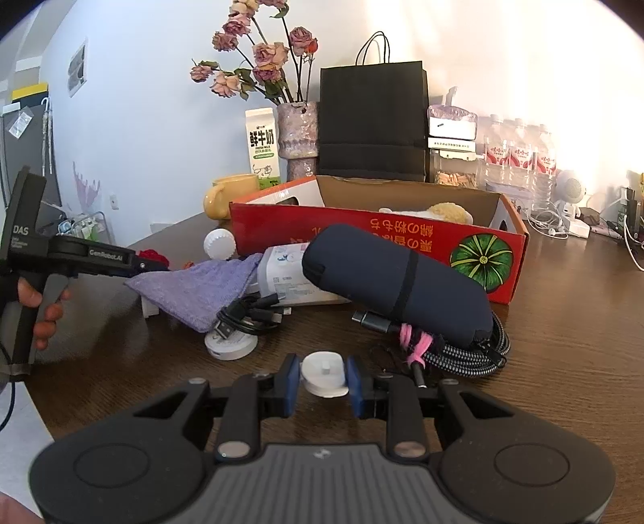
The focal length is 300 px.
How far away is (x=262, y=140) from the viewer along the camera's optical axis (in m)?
0.661

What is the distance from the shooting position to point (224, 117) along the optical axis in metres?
0.855

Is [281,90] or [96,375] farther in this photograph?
[281,90]

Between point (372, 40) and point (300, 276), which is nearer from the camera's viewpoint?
point (300, 276)

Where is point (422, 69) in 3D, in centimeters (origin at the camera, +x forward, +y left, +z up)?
(47.3, -20.5, 46.0)

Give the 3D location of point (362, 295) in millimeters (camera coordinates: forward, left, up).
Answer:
(183, -24, -3)

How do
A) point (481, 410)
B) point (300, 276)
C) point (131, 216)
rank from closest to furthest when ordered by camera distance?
point (481, 410)
point (300, 276)
point (131, 216)

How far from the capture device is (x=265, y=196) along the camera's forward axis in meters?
0.398

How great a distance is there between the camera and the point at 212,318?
234mm

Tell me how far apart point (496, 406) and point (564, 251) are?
1.556 feet

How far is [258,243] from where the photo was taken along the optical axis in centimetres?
34.9

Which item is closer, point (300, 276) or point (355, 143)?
point (300, 276)

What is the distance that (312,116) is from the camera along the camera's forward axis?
0.643 m

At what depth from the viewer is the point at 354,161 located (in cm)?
64.8

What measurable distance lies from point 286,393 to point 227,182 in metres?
0.519

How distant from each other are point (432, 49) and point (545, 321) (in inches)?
27.35

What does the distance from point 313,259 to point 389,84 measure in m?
0.567

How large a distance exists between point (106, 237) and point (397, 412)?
2.013m

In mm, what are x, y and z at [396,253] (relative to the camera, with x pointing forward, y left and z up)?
(204, -51, 26)

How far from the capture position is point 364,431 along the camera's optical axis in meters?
0.151

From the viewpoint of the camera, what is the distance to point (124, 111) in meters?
1.029

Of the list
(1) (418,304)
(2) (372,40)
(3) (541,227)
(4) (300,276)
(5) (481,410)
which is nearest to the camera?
(5) (481,410)

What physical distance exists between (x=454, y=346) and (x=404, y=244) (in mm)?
120
